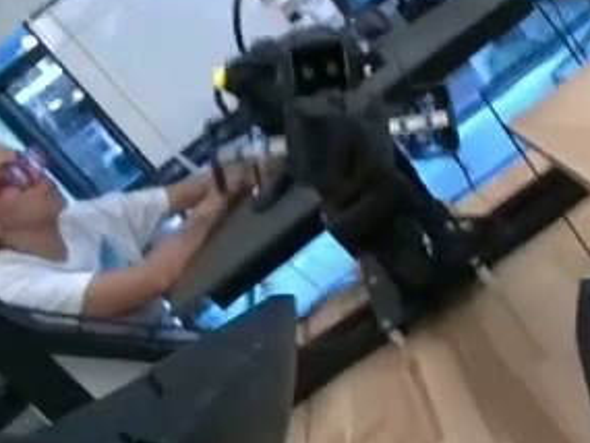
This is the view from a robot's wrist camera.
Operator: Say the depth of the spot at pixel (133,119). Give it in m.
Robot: 3.16
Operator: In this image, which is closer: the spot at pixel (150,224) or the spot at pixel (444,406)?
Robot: spot at pixel (444,406)
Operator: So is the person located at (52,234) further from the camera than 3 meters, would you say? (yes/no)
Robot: no
